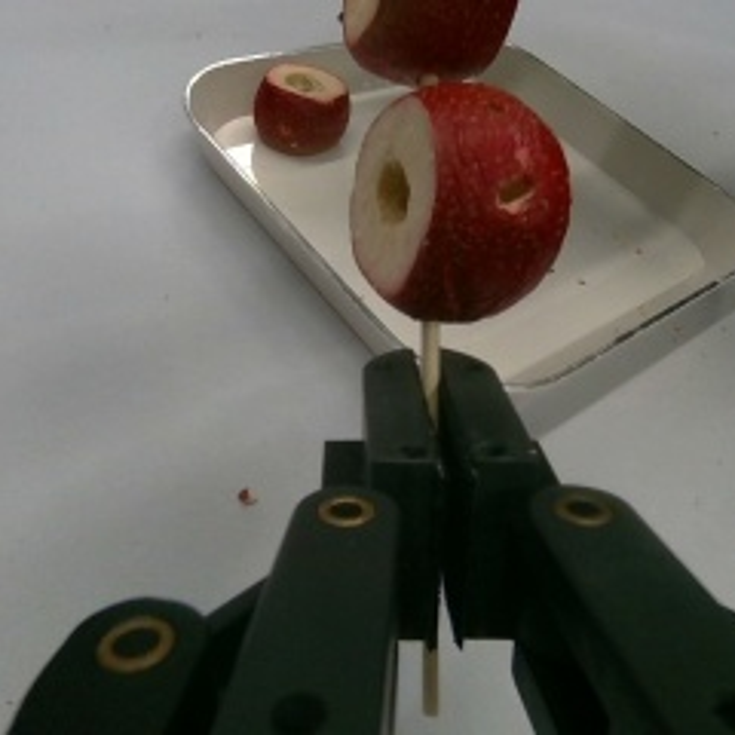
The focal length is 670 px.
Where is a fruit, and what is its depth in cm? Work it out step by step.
Pixel: (463, 197)
Opposite edges: (460, 84), (460, 320)
Size in the image = 320 - 84 = 236 px
Real size ≈ 2.7 cm
Depth = focal length · real size / size in the image = 670 · 2.7 / 236 = 7.7 cm
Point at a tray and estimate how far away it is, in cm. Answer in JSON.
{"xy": [659, 243], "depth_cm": 22.6}
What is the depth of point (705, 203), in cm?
22.8
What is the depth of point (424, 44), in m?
0.089
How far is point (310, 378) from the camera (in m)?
0.163
